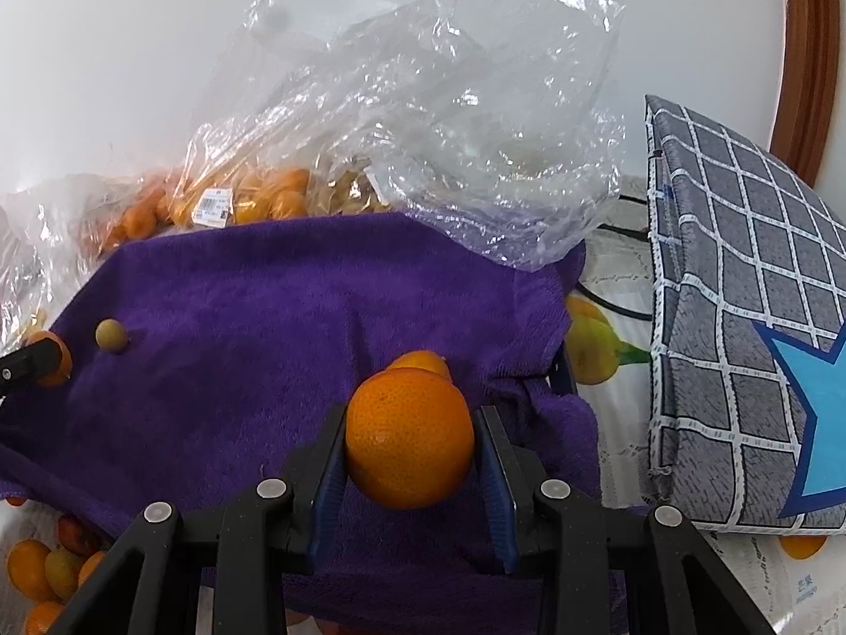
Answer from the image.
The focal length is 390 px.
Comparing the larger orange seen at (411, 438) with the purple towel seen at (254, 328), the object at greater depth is the purple towel.
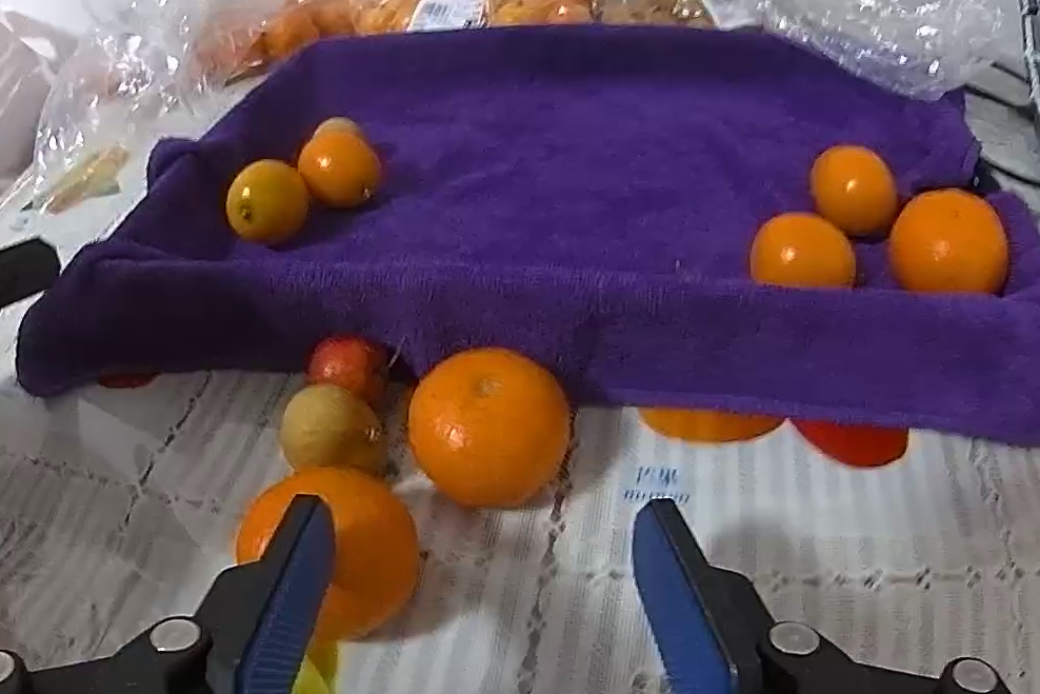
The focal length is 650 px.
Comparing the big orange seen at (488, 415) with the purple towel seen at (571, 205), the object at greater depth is the purple towel.
